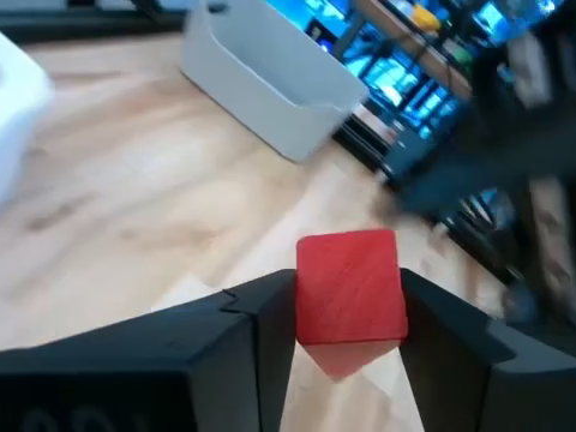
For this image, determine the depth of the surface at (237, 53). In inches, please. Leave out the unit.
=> 20.0
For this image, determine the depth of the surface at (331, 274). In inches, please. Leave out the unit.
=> 3.8
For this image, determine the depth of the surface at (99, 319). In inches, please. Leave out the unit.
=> 8.6
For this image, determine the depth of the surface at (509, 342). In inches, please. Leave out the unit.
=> 2.4
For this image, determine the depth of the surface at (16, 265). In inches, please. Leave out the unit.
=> 8.5
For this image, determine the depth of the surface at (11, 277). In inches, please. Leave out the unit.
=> 8.2
